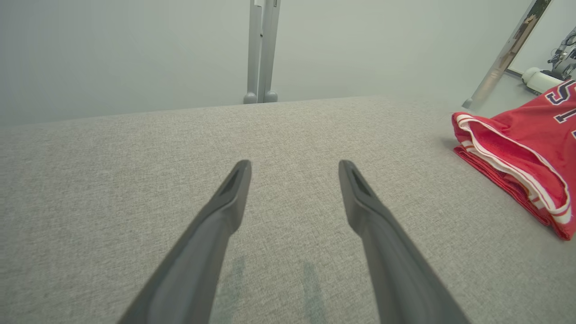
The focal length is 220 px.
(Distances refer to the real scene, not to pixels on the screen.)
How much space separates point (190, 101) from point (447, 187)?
59.4cm

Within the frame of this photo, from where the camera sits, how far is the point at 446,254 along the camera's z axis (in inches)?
6.81

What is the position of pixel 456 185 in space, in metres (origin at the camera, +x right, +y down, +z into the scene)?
(0.192, 0.035, 0.244)

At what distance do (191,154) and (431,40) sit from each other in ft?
3.272

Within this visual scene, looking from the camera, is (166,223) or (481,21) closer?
(166,223)

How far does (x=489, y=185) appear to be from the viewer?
258 mm

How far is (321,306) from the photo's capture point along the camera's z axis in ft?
0.433

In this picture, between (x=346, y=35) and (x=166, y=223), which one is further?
(x=346, y=35)

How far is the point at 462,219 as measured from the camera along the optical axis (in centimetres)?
20.6

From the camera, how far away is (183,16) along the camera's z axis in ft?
1.549

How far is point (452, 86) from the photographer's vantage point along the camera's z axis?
1076 mm

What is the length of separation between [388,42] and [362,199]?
856 millimetres

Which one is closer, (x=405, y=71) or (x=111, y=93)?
(x=111, y=93)

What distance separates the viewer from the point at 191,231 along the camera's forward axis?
0.223 ft

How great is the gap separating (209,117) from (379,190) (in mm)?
227

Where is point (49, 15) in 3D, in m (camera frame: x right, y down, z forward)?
(-0.439, -0.257, 0.370)

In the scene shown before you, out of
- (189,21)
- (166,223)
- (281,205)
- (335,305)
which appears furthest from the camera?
(189,21)

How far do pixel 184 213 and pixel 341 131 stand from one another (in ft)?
0.712

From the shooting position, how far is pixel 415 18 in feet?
2.418

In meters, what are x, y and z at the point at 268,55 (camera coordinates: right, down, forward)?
(-0.054, -0.282, 0.616)

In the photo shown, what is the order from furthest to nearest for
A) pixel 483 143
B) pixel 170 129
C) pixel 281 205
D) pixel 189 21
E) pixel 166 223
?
pixel 189 21 > pixel 483 143 > pixel 170 129 > pixel 281 205 > pixel 166 223

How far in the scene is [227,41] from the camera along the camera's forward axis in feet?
1.783

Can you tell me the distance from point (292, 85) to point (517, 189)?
0.591 meters
